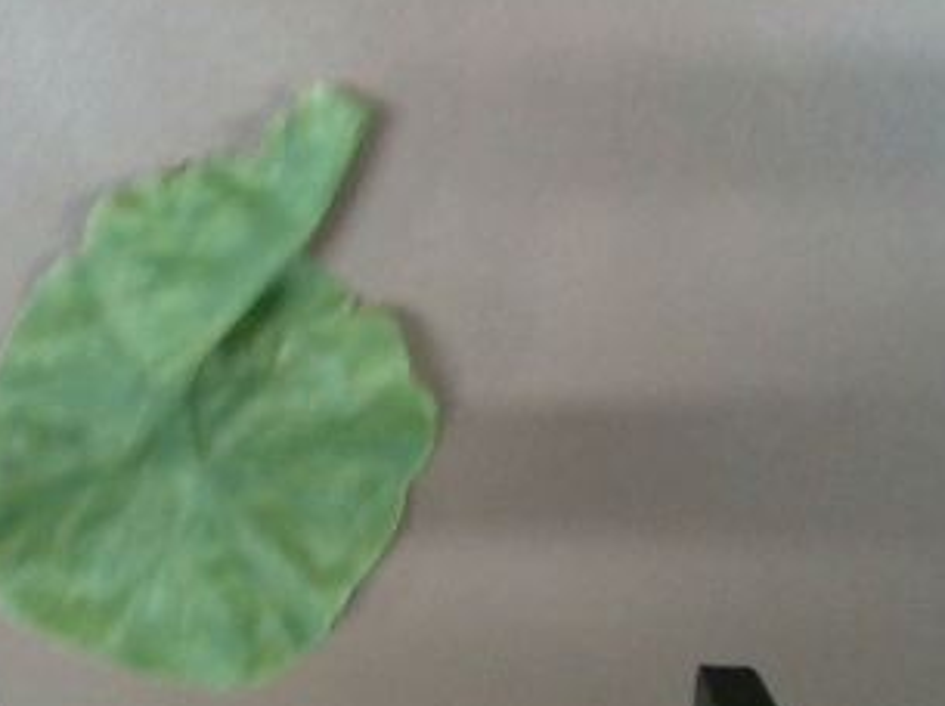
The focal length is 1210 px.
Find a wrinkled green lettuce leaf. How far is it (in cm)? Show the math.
Position in the image: (199, 441)
Endpoints: (101, 651), (353, 99)
Size in the image = √((353 − 101)² + (651 − 99)²) = 607 px
True size ≈ 14.8 cm
Distance from the camera = focal length × true size ÷ size in the image = 1210 × 14.8 ÷ 607 = 29.5 cm
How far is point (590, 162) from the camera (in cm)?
28.2
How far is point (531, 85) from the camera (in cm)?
27.9
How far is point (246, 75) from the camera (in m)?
0.280
